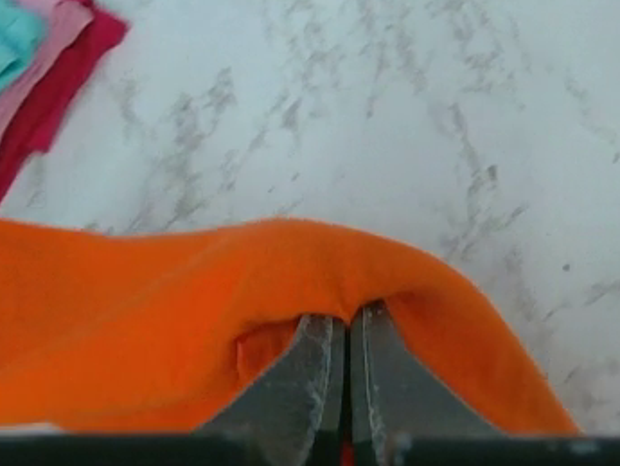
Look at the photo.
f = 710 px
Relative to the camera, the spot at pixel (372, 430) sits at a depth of 79 mm.
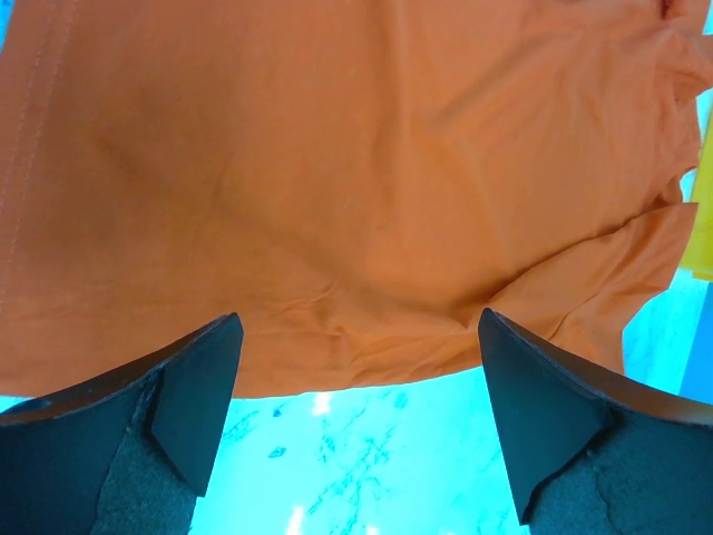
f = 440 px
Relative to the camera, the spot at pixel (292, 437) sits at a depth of 255 mm.
